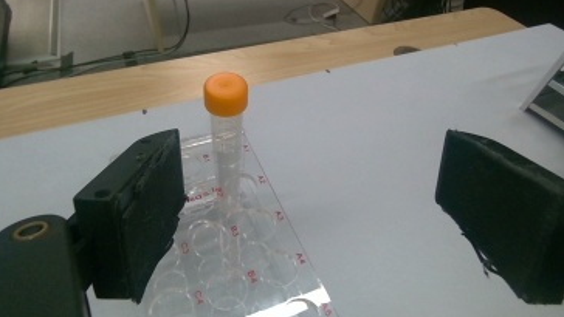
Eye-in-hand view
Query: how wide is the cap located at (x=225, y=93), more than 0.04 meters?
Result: nope
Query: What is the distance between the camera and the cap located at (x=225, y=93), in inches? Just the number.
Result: 6
